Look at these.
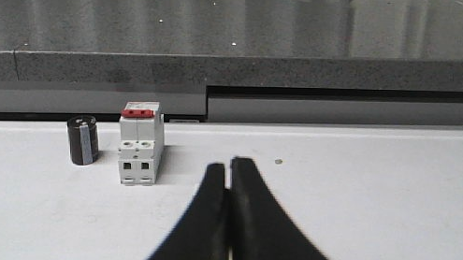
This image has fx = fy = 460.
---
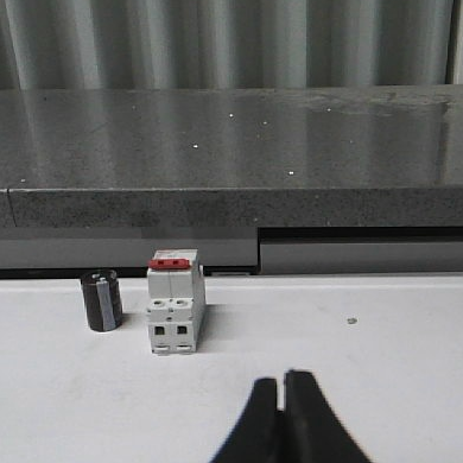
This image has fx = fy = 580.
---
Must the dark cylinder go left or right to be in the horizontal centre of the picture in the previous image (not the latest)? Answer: Right.
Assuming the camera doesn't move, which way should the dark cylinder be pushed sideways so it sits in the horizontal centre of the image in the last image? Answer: Right.
